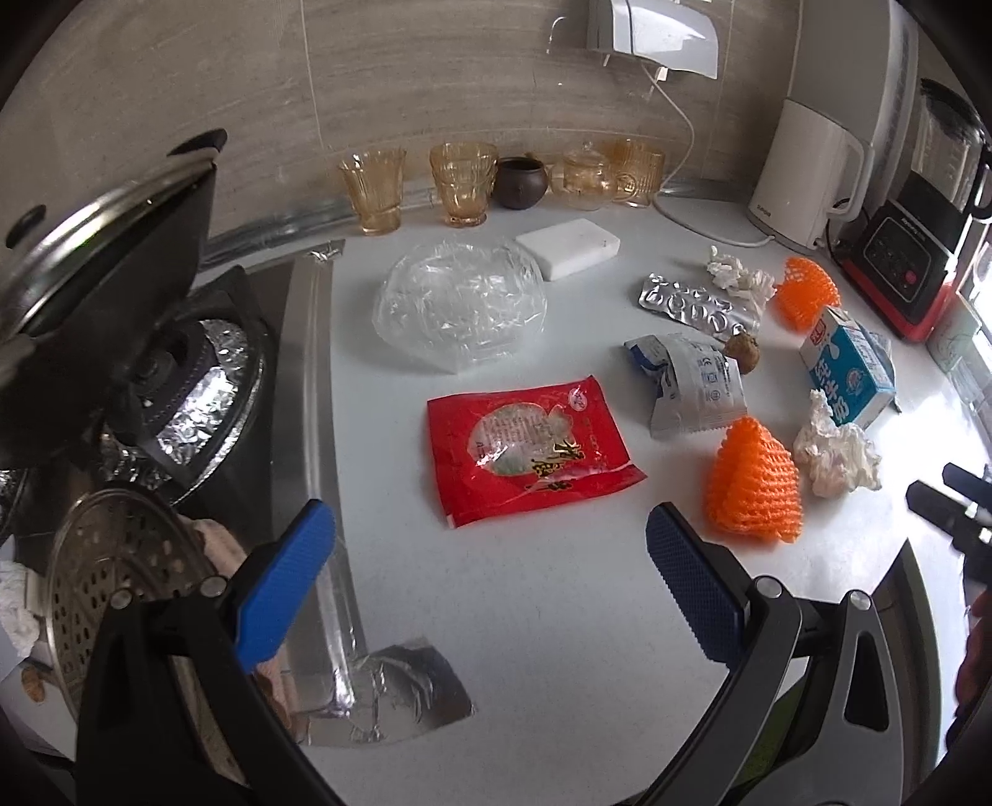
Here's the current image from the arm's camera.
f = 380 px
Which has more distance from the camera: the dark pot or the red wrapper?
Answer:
the dark pot
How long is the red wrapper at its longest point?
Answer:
~11.5 centimetres
